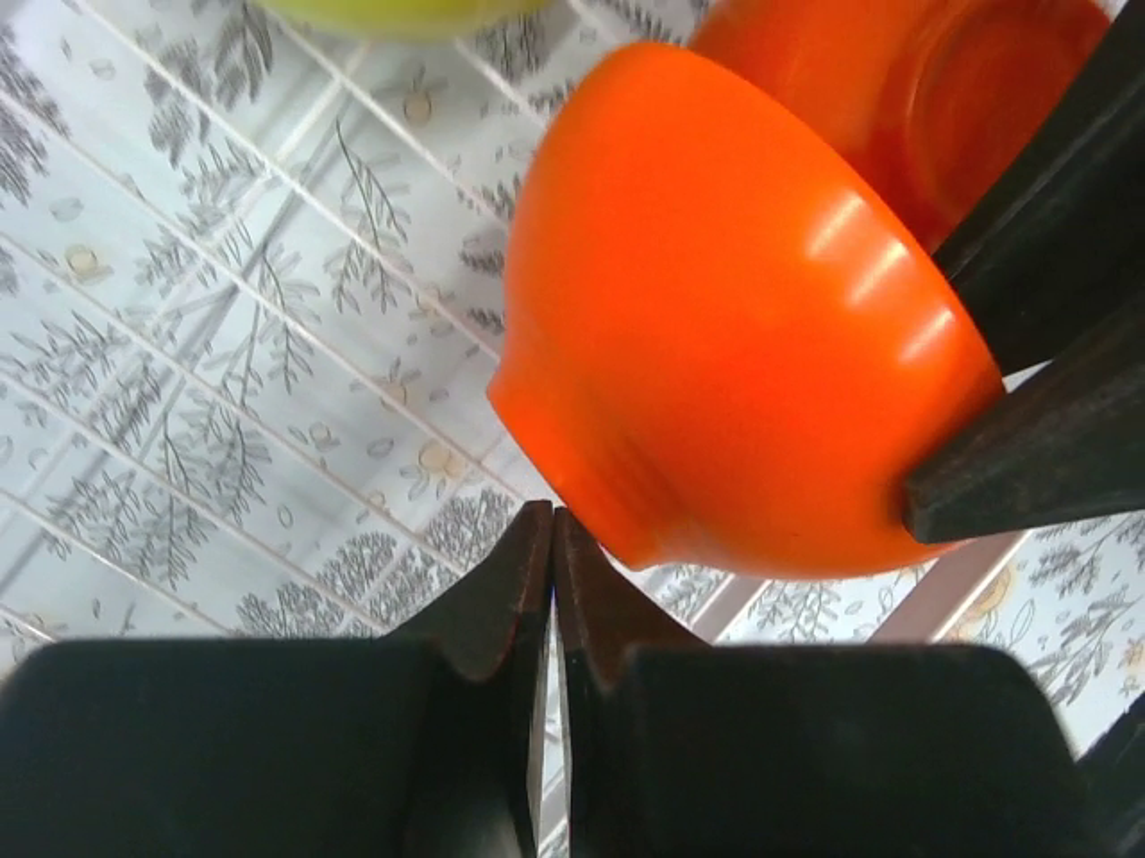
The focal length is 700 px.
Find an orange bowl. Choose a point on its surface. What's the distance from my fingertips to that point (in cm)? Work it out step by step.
Where the fingertips would meet: pixel (551, 520), depth: about 14.9 cm
Orange bowl: pixel (741, 353), depth: about 9.1 cm
Ahead = object depth - fingertip depth = 9.1 - 14.9 = -5.8 cm
Right of the fingertips: about 2.5 cm
Down from the fingertips: about -2.9 cm
Total distance = sqrt(ahead^2 + right^2 + down^2) = sqrt((-5.8)^2 + 2.5^2 + (-2.9)^2) = 6.9 cm
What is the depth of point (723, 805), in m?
0.03
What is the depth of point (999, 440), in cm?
8.3
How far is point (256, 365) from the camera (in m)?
0.22
